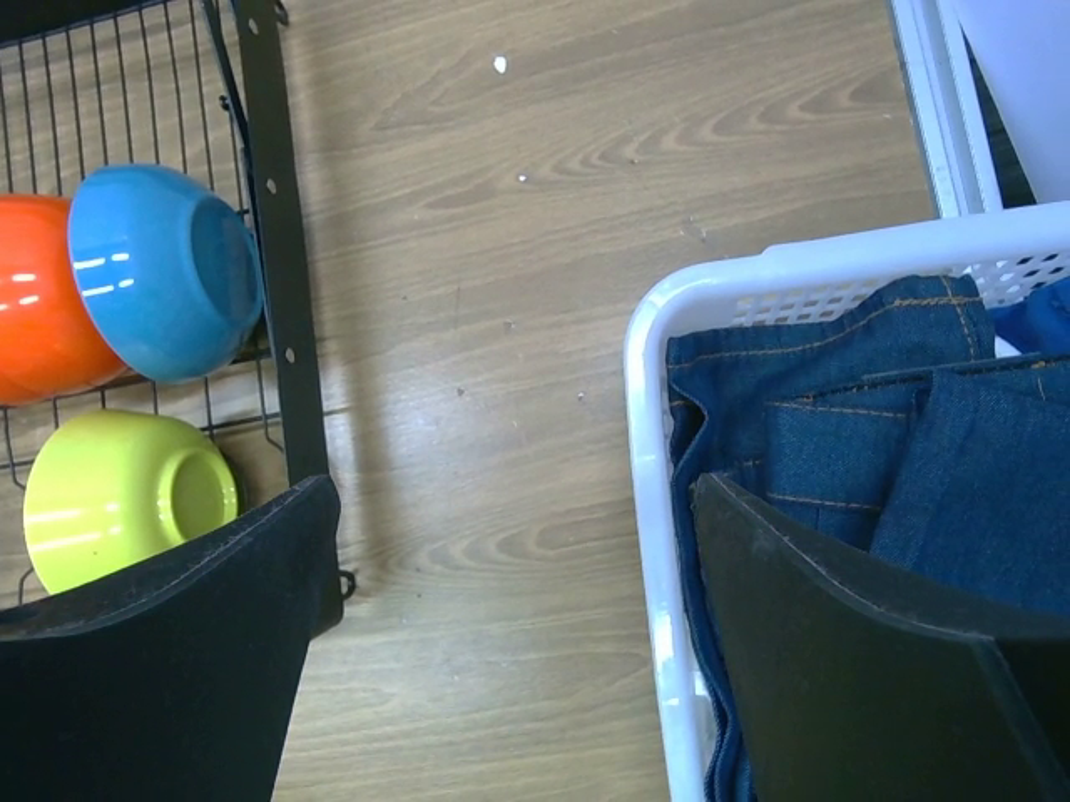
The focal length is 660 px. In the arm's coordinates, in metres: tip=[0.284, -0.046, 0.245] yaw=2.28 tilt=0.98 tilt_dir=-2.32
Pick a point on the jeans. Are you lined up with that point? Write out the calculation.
Jeans: pixel (920, 321)
Where the gripper would land if lowered vertically: (595, 476)
Offset right in the image ≈ 0.140 m
Offset up in the image ≈ 0.062 m
Image right, in the arm's axes = (cos(yaw), sin(yaw)) = (cos(2.28), sin(2.28)) = (-0.651, 0.759)
Image up, in the arm's axes = (-sin(yaw), cos(yaw)) = (-0.759, -0.651)
Move = offset right × image right + offset up × image up = 0.140 × (-0.651, 0.759) + 0.062 × (-0.759, -0.651) = (-0.138, 0.066) m
New position = tip + move = (0.284, -0.046) + (-0.138, 0.066) = (0.146, 0.020) m
Length of the move = √((-0.138)² + 0.066²) = 0.153 m
Lined up (within 0.02 m)? 0.153 ≥ 0.02, so no
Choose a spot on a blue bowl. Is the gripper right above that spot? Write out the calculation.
Blue bowl: pixel (164, 259)
Where the gripper would land if lowered vertically: (595, 476)
Offset right in the image ≈ -0.193 m
Offset up in the image ≈ 0.105 m
Image right, in the arm's axes = (cos(yaw), sin(yaw)) = (cos(2.28), sin(2.28)) = (-0.651, 0.759)
Image up, in the arm's axes = (-sin(yaw), cos(yaw)) = (-0.759, -0.651)
Move = offset right × image right + offset up × image up = -0.193 × (-0.651, 0.759) + 0.105 × (-0.759, -0.651) = (0.046, -0.215) m
New position = tip + move = (0.284, -0.046) + (0.046, -0.215) = (0.330, -0.261) m
Length of the move = √(0.046² + (-0.215)²) = 0.220 m
Lined up (within 0.02 m)? 0.220 ≥ 0.02, so no
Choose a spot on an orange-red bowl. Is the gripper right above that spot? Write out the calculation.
Orange-red bowl: pixel (54, 351)
Where the gripper would land if lowered vertically: (595, 476)
Offset right in the image ≈ -0.268 m
Offset up in the image ≈ 0.067 m
Image right, in the arm's axes = (cos(yaw), sin(yaw)) = (cos(2.28), sin(2.28)) = (-0.651, 0.759)
Image up, in the arm's axes = (-sin(yaw), cos(yaw)) = (-0.759, -0.651)
Move = offset right × image right + offset up × image up = -0.268 × (-0.651, 0.759) + 0.067 × (-0.759, -0.651) = (0.124, -0.247) m
New position = tip + move = (0.284, -0.046) + (0.124, -0.247) = (0.408, -0.293) m
Length of the move = √(0.124² + (-0.247)²) = 0.276 m
Lined up (within 0.02 m)? 0.276 ≥ 0.02, so no
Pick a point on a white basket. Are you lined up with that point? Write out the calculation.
White basket: pixel (799, 283)
Where the gripper would land if lowered vertically: (595, 476)
Offset right in the image ≈ 0.094 m
Offset up in the image ≈ 0.080 m
Image right, in the arm's axes = (cos(yaw), sin(yaw)) = (cos(2.28), sin(2.28)) = (-0.651, 0.759)
Image up, in the arm's axes = (-sin(yaw), cos(yaw)) = (-0.759, -0.651)
Move = offset right × image right + offset up × image up = 0.094 × (-0.651, 0.759) + 0.080 × (-0.759, -0.651) = (-0.122, 0.019) m
New position = tip + move = (0.284, -0.046) + (-0.122, 0.019) = (0.162, -0.027) m
Length of the move = √((-0.122)² + 0.019²) = 0.123 m
Lined up (within 0.02 m)? 0.123 ≥ 0.02, so no
